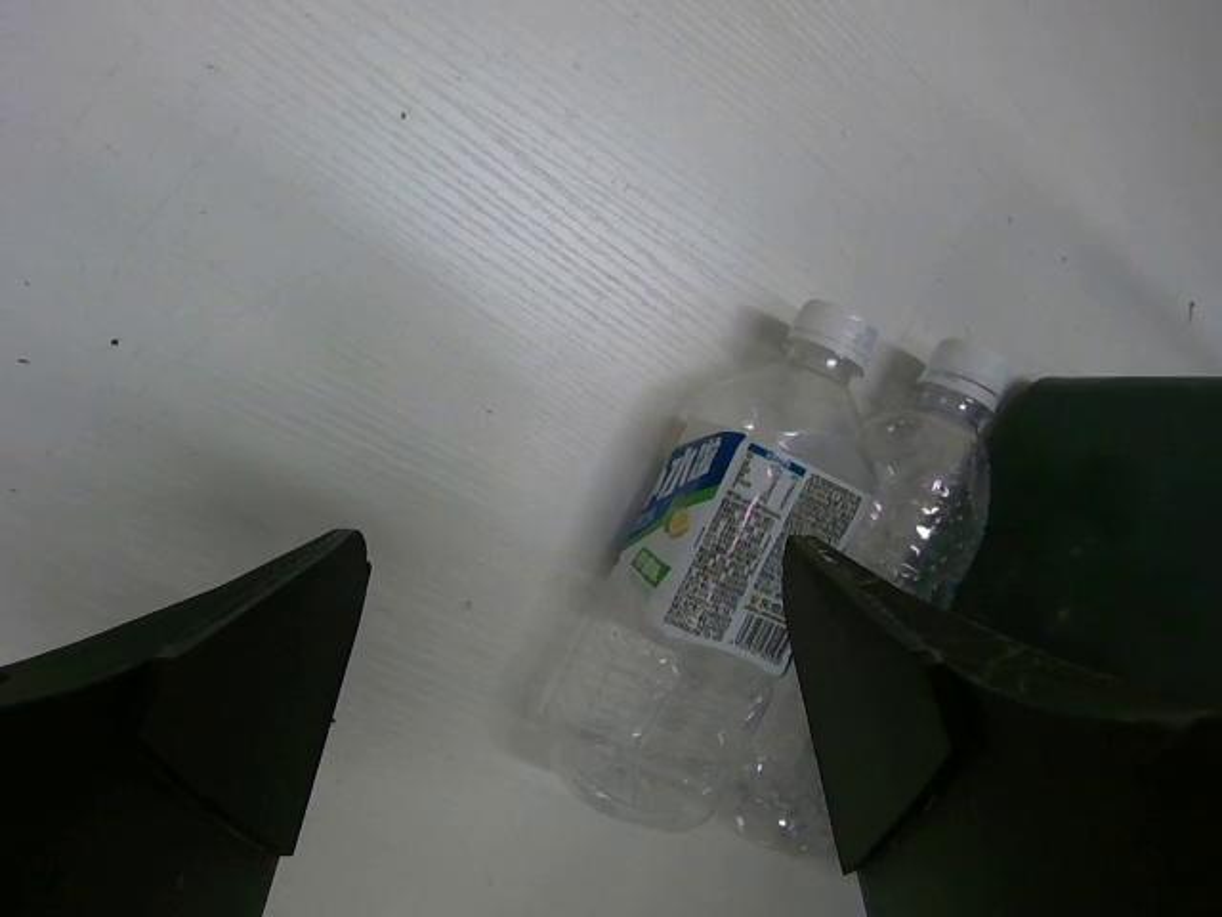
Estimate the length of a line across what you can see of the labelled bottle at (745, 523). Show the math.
Actual size ≈ 19.3 cm
Opposite edges: (609, 813), (845, 312)
Apparent size = sqrt((845 - 609)^2 + (813 - 312)^2) = 554 px
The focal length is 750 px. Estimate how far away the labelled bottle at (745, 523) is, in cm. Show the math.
Depth = focal length * actual size / apparent size = 750 * 19.3 / 554 = 26.1 cm
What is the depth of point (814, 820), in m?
0.284
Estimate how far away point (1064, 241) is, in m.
0.342
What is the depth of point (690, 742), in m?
0.259
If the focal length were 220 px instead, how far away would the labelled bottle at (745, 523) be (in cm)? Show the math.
Depth = focal length * actual size / apparent size = 220 * 19.3 / 554 = 7.7 cm
